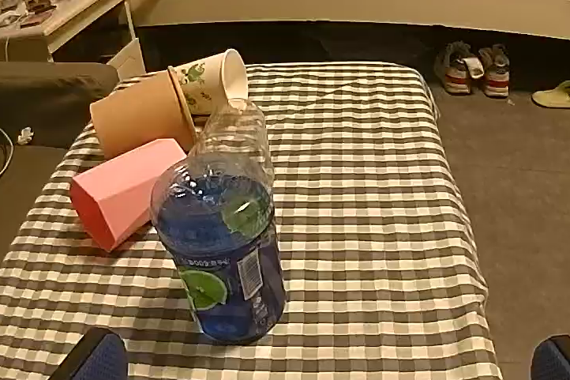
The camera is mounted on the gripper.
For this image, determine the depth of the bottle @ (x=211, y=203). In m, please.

0.258 m

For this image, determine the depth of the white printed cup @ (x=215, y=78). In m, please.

0.476 m

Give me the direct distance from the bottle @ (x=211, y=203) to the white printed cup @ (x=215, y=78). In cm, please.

25.5 cm

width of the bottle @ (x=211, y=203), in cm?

6.2 cm

